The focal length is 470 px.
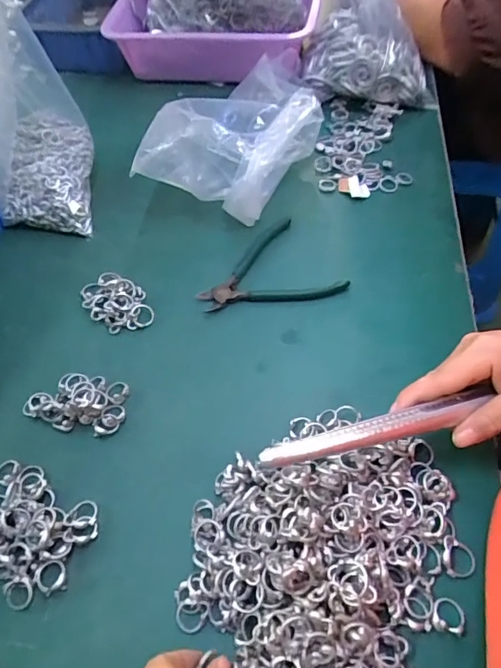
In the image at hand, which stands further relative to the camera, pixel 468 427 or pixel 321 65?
pixel 321 65

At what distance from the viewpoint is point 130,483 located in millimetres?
383

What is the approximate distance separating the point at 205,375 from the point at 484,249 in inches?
33.95

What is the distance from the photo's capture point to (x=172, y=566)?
35.9 cm

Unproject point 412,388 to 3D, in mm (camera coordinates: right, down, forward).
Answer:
(114, 38, 333)

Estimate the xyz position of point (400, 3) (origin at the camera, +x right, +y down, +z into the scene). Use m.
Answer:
(0.174, -0.383, 0.550)

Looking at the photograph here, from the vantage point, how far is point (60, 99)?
0.576 m

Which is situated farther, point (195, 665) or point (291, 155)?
point (291, 155)

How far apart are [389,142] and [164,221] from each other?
0.295 metres

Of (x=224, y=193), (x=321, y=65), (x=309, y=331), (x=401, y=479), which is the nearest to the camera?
(x=401, y=479)

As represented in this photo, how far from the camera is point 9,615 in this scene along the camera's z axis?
0.334 m

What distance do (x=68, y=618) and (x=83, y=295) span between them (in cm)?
29.4

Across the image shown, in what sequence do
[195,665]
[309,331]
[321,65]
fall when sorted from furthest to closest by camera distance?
[321,65], [309,331], [195,665]

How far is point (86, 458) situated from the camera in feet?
1.304

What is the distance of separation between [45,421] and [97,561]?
132 millimetres

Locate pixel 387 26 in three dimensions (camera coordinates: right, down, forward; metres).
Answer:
(0.154, -0.346, 0.534)

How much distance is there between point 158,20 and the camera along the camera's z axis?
0.688 metres

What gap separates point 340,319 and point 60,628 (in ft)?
1.116

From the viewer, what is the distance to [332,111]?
62.3 centimetres

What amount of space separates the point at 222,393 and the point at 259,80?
1.401ft

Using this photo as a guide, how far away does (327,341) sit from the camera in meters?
0.454

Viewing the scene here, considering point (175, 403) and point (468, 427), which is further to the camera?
point (175, 403)

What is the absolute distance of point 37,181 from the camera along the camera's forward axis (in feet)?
1.795
